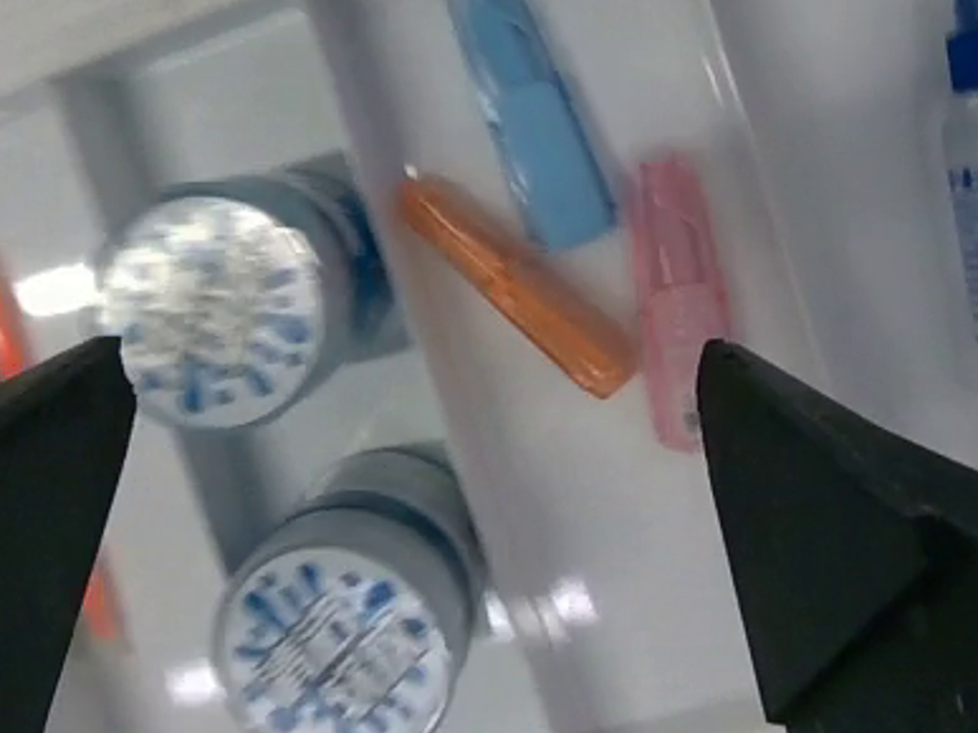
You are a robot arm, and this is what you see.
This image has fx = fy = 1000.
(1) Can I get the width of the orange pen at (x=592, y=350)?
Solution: 2.1 cm
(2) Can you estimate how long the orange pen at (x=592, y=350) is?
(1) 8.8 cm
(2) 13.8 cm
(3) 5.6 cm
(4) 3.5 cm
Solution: 1
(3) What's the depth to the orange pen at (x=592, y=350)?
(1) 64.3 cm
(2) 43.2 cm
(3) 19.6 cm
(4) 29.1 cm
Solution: 4
